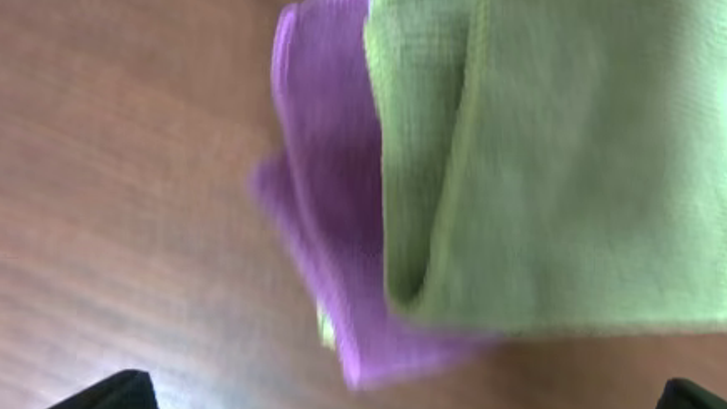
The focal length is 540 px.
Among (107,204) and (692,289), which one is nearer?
(692,289)

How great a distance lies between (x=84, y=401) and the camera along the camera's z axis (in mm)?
80

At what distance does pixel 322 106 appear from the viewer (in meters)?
0.169

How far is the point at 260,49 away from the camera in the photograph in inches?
9.01

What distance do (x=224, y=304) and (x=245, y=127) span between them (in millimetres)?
72

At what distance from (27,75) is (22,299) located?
85 millimetres

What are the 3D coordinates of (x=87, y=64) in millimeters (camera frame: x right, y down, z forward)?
(-108, -55, 220)

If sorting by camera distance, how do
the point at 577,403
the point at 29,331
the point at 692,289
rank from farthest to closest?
the point at 577,403 → the point at 29,331 → the point at 692,289

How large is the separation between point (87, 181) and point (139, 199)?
20 millimetres

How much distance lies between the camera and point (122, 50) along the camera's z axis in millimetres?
222

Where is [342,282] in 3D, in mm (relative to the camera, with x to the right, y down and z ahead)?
(-6, 25, 171)

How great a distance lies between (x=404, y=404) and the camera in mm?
229

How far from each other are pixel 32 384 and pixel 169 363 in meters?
0.049

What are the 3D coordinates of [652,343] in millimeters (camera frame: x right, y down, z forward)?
(137, 66, 246)

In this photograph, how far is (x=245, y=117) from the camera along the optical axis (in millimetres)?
226

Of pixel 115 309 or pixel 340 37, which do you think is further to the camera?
pixel 115 309

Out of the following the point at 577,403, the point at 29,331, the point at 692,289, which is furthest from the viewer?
the point at 577,403

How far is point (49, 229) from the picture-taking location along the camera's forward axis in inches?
8.43

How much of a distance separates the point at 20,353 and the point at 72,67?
0.363 ft

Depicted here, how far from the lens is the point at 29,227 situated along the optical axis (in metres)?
0.213

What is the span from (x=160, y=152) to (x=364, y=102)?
0.096 m

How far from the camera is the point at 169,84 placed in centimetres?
22.3

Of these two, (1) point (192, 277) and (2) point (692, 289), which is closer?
(2) point (692, 289)
